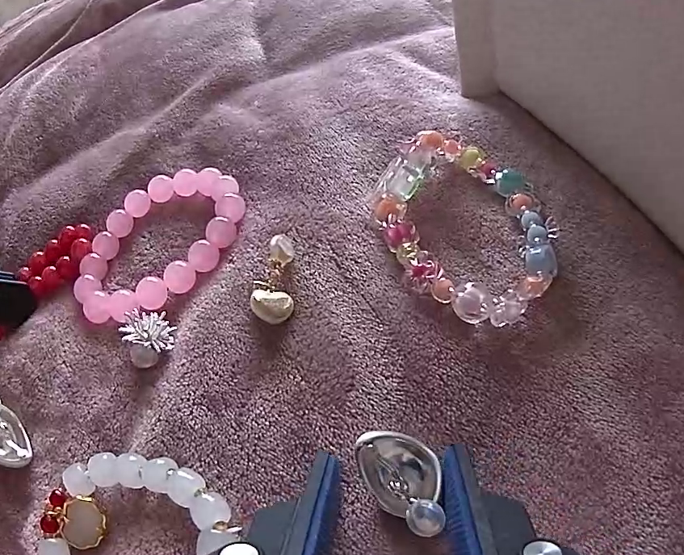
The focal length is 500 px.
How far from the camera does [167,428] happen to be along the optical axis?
135 mm

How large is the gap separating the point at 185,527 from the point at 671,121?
181mm

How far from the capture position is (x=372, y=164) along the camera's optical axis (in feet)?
0.653

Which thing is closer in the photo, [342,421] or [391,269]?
[342,421]

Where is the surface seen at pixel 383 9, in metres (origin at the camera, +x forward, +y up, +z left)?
(0.291, 0.177, -0.023)

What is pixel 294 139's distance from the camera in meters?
0.213

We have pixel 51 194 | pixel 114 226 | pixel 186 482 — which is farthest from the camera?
pixel 51 194

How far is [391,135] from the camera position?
0.207 metres

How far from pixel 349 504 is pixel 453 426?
33mm

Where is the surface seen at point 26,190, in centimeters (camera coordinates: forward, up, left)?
(23.5, 5.3, 17.8)

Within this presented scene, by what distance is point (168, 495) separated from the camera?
0.120 metres

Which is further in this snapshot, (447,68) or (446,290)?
(447,68)

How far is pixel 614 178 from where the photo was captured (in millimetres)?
167

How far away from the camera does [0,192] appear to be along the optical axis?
0.239 m

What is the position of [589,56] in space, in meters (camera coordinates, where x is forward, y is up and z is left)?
(0.145, 0.080, -0.083)

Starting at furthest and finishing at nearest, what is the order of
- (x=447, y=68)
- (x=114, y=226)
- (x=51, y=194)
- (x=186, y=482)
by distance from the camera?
(x=447, y=68), (x=51, y=194), (x=114, y=226), (x=186, y=482)

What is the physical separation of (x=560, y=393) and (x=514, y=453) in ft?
0.072

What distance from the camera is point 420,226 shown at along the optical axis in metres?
0.170

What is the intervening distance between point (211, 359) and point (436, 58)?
204mm

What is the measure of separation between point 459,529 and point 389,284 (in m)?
0.088

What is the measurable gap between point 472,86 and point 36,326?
0.742ft

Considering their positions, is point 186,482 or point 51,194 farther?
point 51,194

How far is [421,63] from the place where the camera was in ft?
0.833
